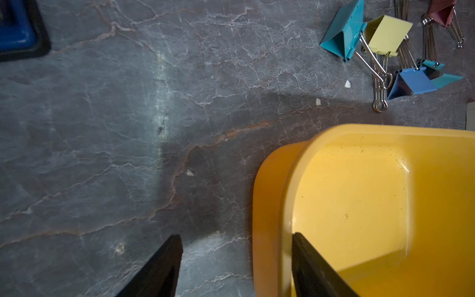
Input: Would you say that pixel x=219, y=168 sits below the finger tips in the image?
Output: no
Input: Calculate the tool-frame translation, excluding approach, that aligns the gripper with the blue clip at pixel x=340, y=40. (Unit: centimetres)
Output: right: 11.1 centimetres / up: 10.3 centimetres
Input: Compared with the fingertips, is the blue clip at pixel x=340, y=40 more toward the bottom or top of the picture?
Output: top
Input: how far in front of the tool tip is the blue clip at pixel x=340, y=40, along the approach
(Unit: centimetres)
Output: 14.2 centimetres
